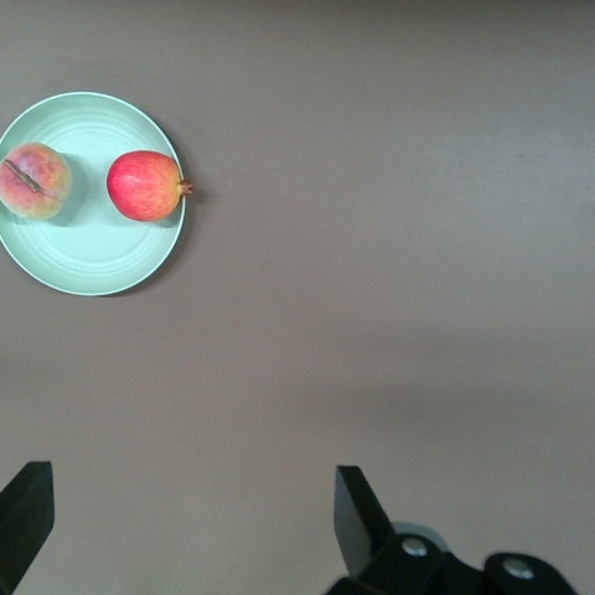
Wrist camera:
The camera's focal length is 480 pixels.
Operator: to reach the peach @ (32, 176) do the jaws go right? Return JSON.
Robot: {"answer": false}
Operator: Compute the depth of the peach @ (32, 176) in camera coordinates. Measure in inches. Return JSON.
Robot: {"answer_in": 19.9}
Operator: How far are the pincers' tips from the red fruit @ (145, 186)? Measure in inches. Return JSON.
Robot: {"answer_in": 14.8}
Operator: In the picture from the camera on the wrist, what's the up/down difference between the peach @ (32, 176) and the gripper's direction line? Measure in inches. Return JSON. Use signs: + is down.
Robot: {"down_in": -5.9}
